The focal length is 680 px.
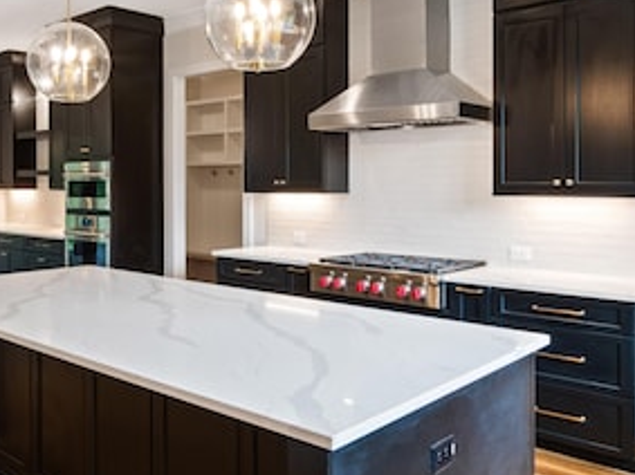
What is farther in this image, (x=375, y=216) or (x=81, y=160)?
(x=81, y=160)

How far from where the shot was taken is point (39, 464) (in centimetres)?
278

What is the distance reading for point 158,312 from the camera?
2.60m

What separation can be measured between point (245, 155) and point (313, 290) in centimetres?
128

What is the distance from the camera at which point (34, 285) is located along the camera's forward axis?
315 centimetres

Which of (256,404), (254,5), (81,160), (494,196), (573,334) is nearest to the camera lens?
(256,404)

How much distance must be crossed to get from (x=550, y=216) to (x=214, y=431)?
2.71 metres

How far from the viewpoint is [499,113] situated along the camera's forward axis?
4.00 m

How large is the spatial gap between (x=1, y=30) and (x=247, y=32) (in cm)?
476

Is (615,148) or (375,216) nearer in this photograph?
(615,148)

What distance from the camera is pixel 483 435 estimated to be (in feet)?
7.00

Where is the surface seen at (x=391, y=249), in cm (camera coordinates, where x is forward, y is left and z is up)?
(471, -46, -7)

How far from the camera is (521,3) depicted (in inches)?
150

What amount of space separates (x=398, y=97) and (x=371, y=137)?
81 cm

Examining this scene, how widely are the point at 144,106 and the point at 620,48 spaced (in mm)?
3691

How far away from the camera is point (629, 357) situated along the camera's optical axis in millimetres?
3447

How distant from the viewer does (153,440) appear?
7.48 ft

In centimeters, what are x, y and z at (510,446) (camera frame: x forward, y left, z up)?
(230, -58, -65)

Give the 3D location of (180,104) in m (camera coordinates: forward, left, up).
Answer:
(5.87, 1.23, 1.19)

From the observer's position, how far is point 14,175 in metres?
7.09

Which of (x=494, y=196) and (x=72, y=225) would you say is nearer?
(x=494, y=196)

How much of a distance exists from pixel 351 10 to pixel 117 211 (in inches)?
99.7

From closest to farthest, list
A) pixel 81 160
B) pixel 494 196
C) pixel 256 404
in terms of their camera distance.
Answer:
pixel 256 404 < pixel 494 196 < pixel 81 160
